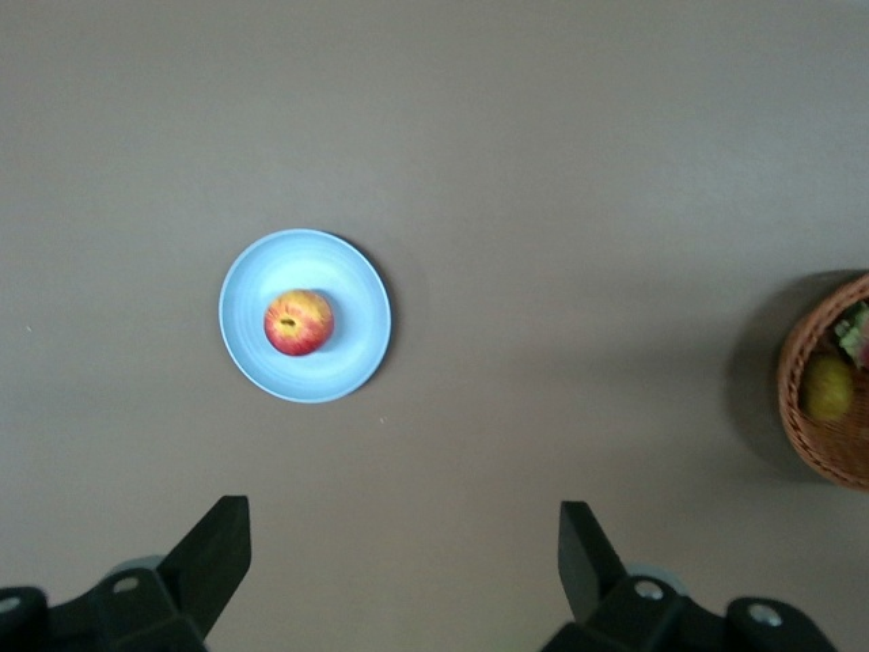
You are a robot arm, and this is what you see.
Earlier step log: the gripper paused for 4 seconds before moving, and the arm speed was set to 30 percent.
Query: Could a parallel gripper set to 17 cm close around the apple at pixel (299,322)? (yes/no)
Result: yes
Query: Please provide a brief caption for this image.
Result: Apple on a blue plate beside a wicker basket
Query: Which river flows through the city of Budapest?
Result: The Danube
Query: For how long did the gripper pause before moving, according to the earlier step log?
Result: The gripper paused for 4 seconds.
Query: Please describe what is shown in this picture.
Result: A red and yellow apple rests on a light blue plate on a plain grayish surface, with a partly visible wicker basket holding a yellowish item and other contents at the right and two black gripper fingers at the bottom.
